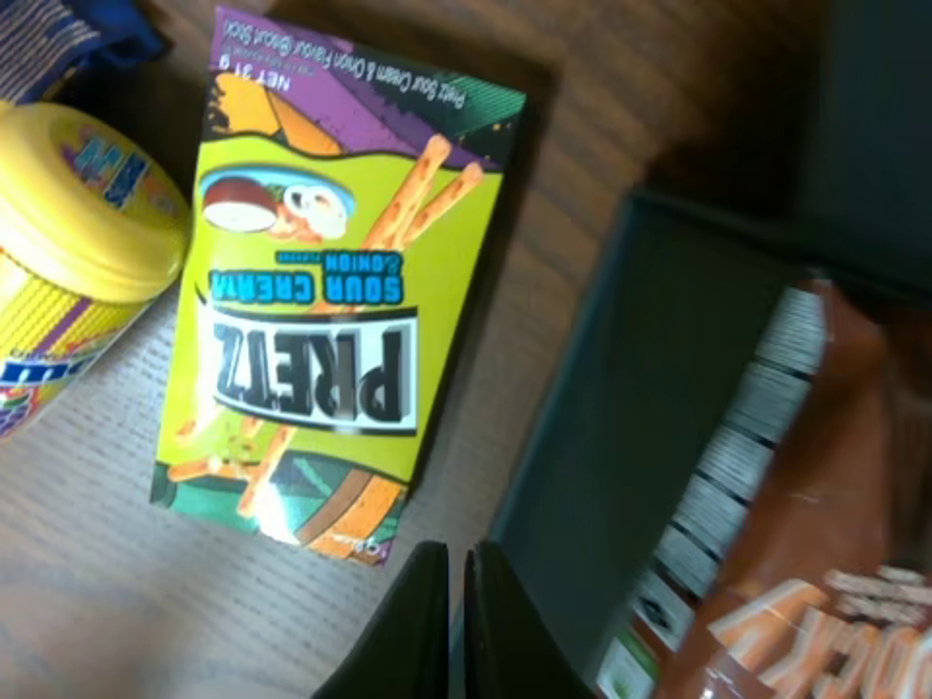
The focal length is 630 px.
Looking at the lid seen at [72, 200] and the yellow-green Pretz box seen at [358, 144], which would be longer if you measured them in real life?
The yellow-green Pretz box
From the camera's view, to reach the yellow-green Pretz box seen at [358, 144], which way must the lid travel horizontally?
Right
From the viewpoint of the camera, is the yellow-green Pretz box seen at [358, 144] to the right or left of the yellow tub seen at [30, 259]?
Right
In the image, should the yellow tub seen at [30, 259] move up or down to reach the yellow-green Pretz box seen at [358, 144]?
Up
